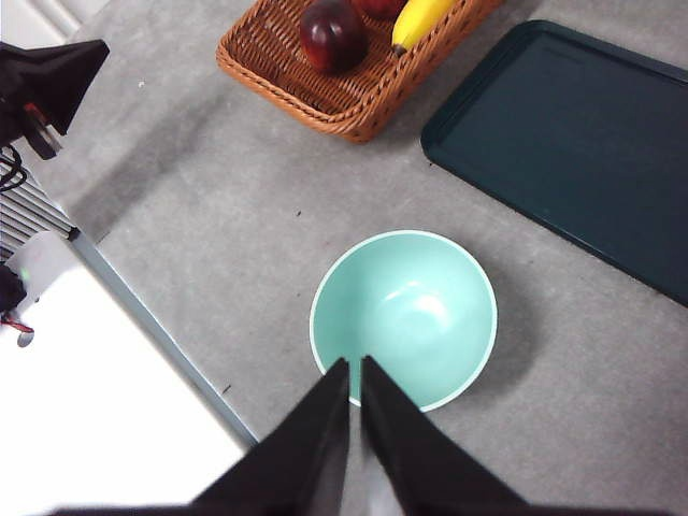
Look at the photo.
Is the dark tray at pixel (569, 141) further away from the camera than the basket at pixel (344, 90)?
no

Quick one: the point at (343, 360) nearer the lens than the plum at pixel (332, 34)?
yes

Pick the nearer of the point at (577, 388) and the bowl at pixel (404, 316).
the point at (577, 388)

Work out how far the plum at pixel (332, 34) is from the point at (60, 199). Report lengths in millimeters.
346 mm

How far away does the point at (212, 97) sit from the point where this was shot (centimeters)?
52.8 cm

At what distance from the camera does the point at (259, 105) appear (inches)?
19.7 in

